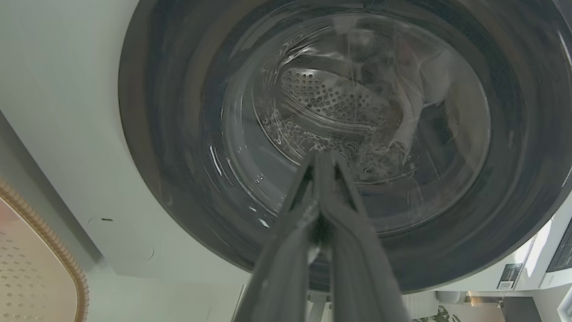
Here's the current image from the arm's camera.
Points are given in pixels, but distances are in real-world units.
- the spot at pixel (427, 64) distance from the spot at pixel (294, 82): 5.6 in.
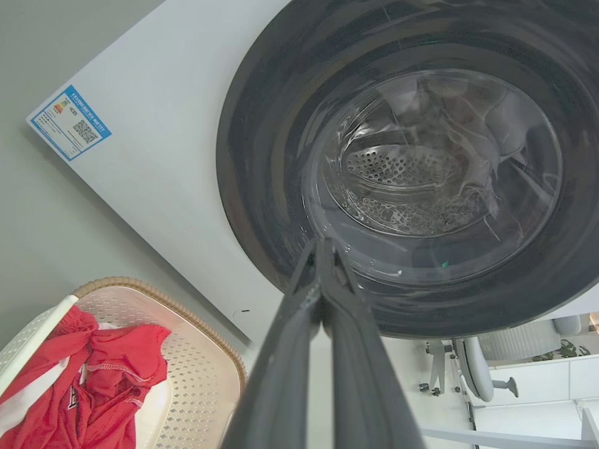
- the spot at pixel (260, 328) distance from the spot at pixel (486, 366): 27.1 in.
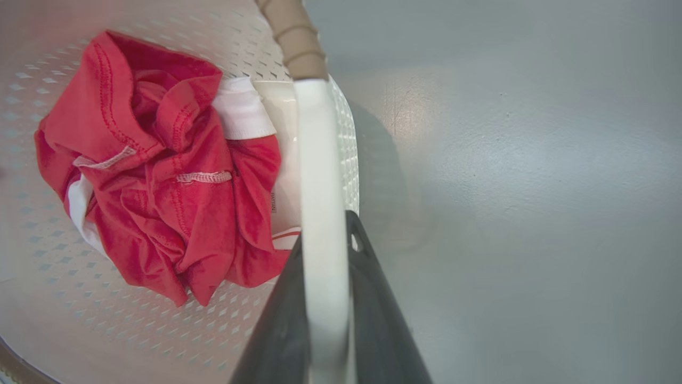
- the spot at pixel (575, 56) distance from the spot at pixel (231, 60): 8.9 in.
